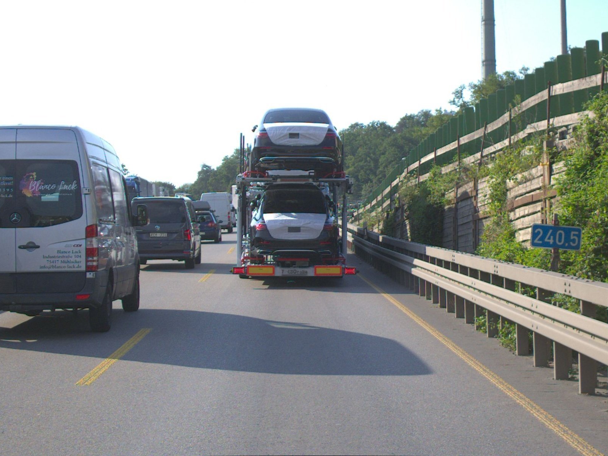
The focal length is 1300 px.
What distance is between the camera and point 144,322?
59.6ft

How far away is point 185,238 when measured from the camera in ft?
114

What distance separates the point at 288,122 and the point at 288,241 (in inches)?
93.6

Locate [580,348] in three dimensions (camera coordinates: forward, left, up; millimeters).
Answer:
(10925, -2321, -1001)

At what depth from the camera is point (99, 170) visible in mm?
15746

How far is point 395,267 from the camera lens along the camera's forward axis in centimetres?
3293

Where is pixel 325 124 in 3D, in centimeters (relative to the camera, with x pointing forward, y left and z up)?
(2603, -44, 205)

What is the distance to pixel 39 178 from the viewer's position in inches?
589

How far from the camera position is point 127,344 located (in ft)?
49.8

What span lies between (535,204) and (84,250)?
7.73 metres

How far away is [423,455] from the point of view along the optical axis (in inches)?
321

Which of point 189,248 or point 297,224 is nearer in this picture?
point 297,224

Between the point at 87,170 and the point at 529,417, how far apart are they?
7.15 metres

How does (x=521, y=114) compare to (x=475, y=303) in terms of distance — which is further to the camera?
(x=521, y=114)

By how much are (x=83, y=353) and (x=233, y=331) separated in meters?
2.80

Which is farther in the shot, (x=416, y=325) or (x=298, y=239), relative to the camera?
(x=298, y=239)

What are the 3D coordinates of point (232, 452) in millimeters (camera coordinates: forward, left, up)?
(8289, 455, -1419)

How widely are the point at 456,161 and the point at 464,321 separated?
13.8m

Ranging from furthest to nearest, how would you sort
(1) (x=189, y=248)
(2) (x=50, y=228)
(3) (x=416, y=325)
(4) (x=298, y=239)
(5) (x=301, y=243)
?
(1) (x=189, y=248) → (5) (x=301, y=243) → (4) (x=298, y=239) → (3) (x=416, y=325) → (2) (x=50, y=228)

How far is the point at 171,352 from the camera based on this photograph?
559 inches

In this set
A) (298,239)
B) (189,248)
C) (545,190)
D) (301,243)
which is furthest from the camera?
(189,248)

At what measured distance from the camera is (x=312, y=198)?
89.6 feet

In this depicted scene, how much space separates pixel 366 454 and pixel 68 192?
7.74 metres
